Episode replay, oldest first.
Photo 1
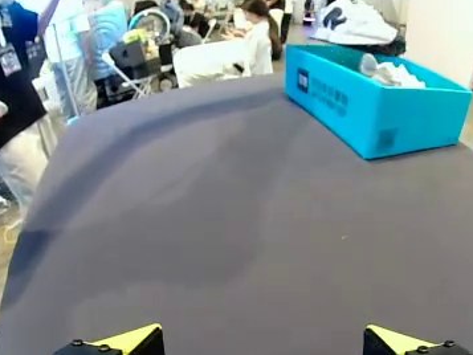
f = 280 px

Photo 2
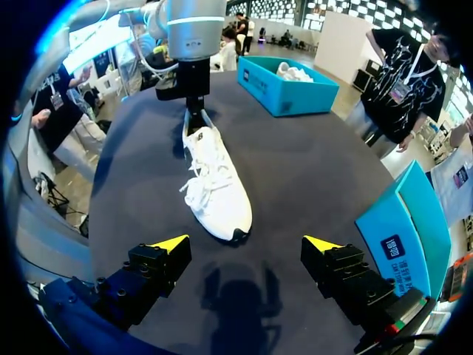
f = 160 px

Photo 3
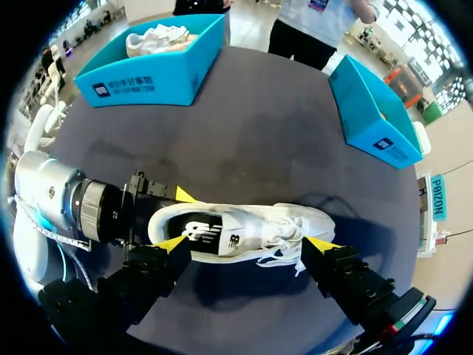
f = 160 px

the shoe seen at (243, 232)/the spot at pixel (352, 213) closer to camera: the shoe seen at (243, 232)
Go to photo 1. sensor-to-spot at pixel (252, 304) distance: 264 mm
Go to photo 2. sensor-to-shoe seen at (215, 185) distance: 241 mm
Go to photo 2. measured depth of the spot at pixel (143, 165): 352 mm
